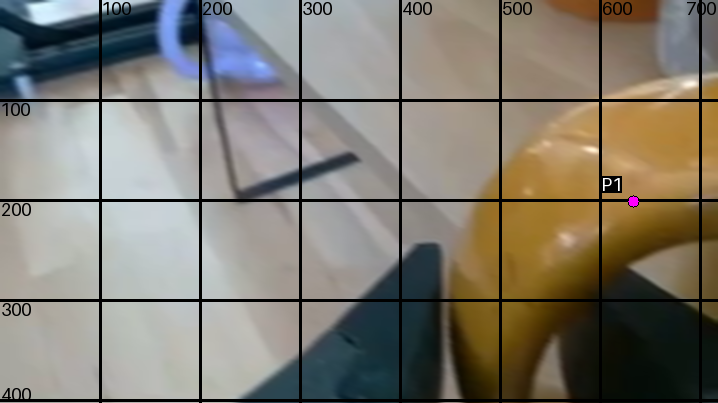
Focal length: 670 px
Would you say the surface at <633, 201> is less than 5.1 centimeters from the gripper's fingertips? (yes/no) Yes.
